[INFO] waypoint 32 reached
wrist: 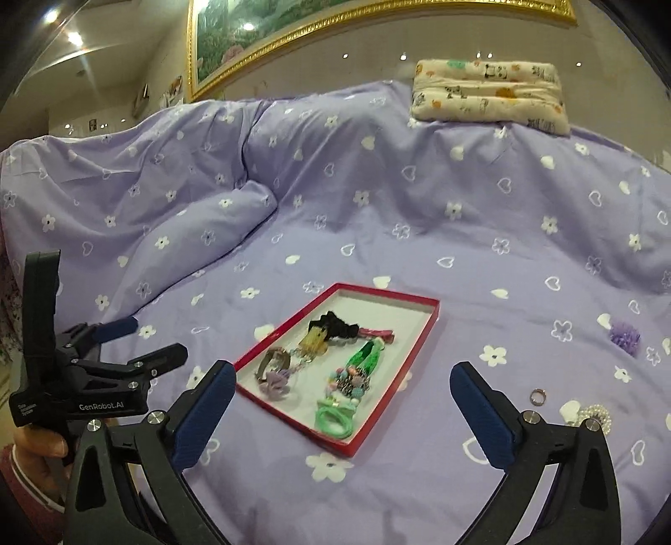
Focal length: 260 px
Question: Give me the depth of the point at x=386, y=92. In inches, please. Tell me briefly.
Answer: 23.6 in, roughly.

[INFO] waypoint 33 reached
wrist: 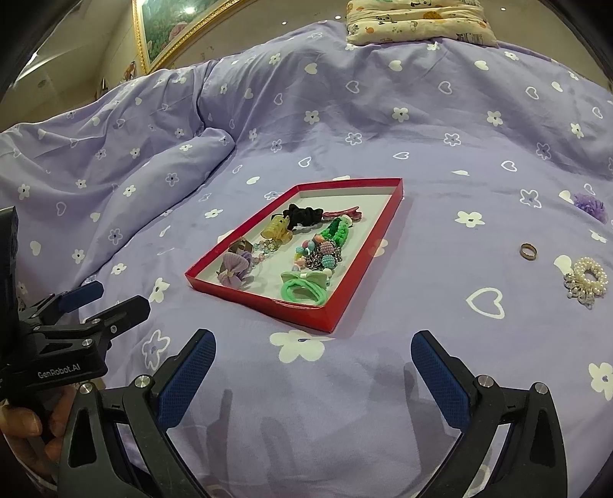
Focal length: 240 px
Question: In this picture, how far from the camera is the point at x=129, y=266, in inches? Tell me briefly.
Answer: The camera is 15.3 in from the point at x=129, y=266.

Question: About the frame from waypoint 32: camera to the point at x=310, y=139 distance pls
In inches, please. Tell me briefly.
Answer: Depth: 26.5 in.

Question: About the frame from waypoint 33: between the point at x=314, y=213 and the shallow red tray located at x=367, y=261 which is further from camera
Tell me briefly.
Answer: The point at x=314, y=213, I'd say.

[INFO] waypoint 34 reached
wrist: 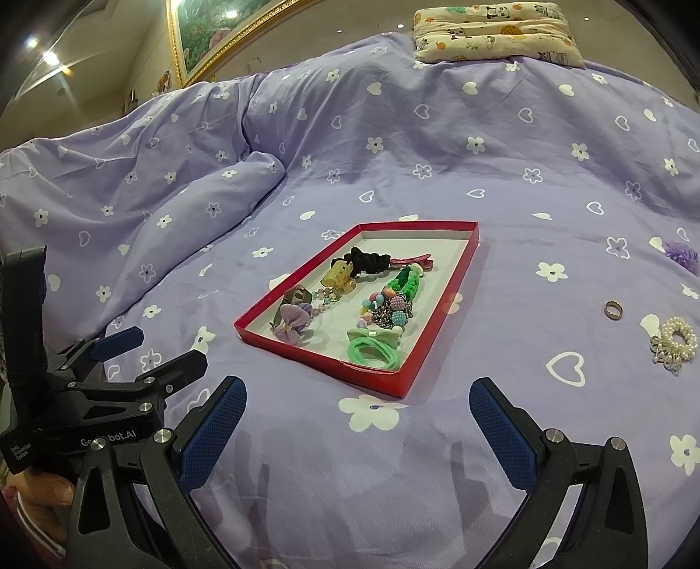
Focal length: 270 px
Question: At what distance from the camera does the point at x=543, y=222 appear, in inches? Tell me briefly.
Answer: Roughly 13.0 in from the viewpoint.

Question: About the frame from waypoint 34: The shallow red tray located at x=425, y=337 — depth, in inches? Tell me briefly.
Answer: Somewhere near 7.9 in.

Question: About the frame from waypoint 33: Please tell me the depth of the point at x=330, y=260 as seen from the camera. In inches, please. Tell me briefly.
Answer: It's roughly 9.1 in from the lens.

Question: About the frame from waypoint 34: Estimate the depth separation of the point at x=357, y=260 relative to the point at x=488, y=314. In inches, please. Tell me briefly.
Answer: Looks like 4.2 in.

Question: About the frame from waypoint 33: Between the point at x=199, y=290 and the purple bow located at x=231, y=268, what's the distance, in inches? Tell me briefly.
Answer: Around 2.2 in.

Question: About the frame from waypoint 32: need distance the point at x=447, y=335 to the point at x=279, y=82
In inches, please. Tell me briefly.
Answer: It's about 47.1 in.

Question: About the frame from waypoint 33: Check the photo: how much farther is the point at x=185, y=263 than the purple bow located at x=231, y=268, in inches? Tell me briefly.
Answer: By about 3.6 in.

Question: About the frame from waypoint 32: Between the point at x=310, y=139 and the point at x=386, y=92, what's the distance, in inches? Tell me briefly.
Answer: Close to 10.9 in.

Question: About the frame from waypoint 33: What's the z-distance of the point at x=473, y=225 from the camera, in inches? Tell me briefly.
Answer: It's about 9.5 in away.

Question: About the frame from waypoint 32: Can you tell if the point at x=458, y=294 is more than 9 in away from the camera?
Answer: Yes

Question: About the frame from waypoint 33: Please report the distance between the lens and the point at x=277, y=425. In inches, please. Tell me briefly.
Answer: Approximately 4.3 in.

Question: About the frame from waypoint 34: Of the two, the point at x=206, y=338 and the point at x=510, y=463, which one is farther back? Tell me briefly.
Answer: The point at x=206, y=338, it's more distant.

